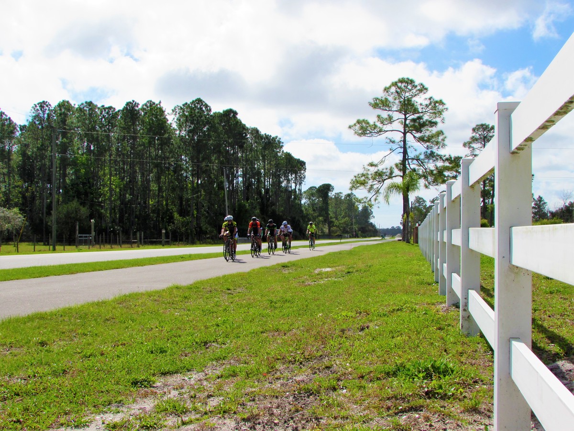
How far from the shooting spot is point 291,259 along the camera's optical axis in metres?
19.9

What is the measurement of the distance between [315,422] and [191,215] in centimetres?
5921

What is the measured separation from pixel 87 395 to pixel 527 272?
3.25 metres

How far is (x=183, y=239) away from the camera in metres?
57.7

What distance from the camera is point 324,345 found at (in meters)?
4.85

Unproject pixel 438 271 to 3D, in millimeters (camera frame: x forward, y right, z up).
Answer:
(7848, 2545, -934)

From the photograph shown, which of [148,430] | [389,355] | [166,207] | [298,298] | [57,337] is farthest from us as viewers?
[166,207]

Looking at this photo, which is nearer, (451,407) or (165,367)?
(451,407)

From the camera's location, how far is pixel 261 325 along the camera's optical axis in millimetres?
6094

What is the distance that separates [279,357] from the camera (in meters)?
4.56

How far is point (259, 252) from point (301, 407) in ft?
63.5

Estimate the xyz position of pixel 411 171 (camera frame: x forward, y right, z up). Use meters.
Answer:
(39.06, 10.35, 3.69)

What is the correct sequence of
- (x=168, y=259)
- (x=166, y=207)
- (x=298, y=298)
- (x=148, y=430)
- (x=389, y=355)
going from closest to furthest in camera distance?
(x=148, y=430), (x=389, y=355), (x=298, y=298), (x=168, y=259), (x=166, y=207)

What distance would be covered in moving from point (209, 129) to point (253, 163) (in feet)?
58.3

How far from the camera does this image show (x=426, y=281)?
9023 mm

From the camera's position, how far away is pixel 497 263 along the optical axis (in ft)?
7.75

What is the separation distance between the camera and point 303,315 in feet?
21.8

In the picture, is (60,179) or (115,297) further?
(60,179)

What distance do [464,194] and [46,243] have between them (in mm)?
59098

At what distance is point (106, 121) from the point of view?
63.7 meters

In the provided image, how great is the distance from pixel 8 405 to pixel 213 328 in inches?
109

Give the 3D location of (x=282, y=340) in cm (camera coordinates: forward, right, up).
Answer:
(521, -5, -139)

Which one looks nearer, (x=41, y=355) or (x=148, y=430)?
(x=148, y=430)
